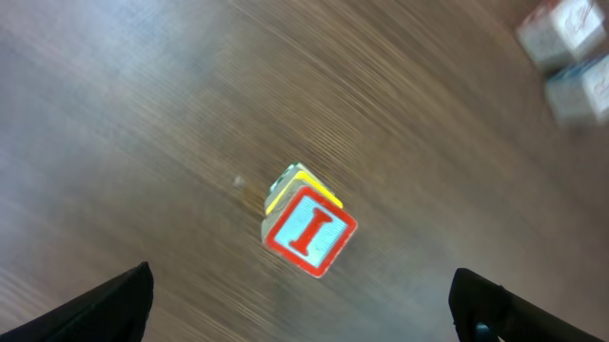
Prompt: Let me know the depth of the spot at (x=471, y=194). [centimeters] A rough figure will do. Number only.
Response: 24

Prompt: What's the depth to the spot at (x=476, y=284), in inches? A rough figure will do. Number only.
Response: 3

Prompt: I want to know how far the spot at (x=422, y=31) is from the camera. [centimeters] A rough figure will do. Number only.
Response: 22

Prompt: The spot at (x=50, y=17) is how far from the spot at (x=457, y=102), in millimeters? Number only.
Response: 276

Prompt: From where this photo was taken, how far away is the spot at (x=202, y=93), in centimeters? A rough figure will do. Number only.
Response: 20

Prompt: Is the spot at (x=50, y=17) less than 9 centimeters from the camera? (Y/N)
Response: N

